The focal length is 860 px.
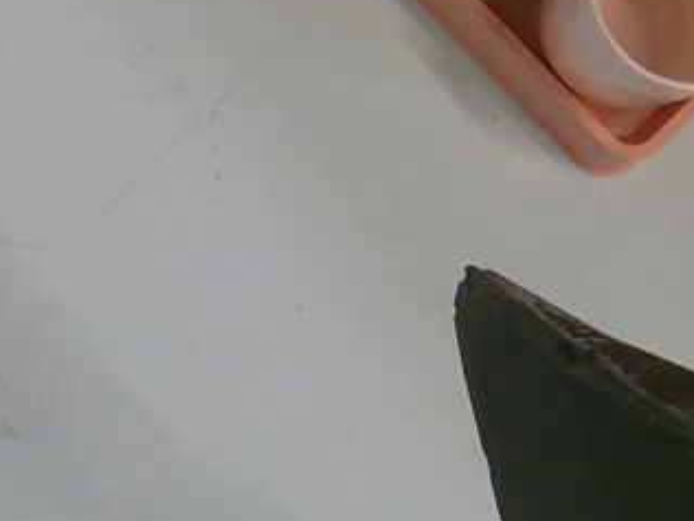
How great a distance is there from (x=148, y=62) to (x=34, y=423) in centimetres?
20.7

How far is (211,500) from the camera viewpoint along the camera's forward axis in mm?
467

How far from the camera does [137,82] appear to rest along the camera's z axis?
45.5 centimetres

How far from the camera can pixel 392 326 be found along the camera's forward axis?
47.3 cm

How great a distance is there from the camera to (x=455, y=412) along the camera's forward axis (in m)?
0.479

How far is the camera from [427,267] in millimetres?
474

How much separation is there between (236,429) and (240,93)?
182 millimetres

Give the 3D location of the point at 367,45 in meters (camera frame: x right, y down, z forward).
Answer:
(0.011, -0.117, 0.467)

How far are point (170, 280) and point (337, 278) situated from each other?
9.0cm

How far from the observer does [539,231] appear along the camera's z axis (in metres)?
0.479

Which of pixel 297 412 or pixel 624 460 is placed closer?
pixel 624 460

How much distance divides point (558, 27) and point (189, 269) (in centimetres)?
22.2

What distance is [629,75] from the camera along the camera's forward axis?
38.4 cm

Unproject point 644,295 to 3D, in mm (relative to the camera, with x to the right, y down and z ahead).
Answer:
(155, 17, 486)

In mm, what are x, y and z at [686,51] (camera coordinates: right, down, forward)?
(167, -105, 449)

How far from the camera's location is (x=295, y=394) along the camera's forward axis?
0.470 metres

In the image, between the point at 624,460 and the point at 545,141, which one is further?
the point at 545,141

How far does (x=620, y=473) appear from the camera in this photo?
9.8 centimetres

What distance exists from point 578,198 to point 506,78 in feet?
0.249

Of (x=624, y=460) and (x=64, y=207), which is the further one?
(x=64, y=207)

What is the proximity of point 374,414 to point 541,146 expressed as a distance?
0.555 feet
